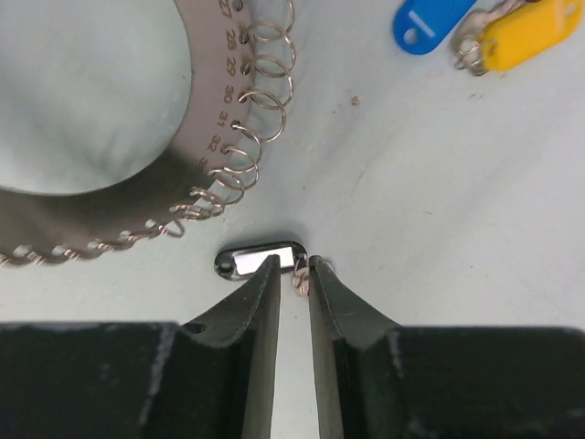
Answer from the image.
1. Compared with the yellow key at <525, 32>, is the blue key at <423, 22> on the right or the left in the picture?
left
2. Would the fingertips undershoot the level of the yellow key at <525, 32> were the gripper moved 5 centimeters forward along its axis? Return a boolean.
True
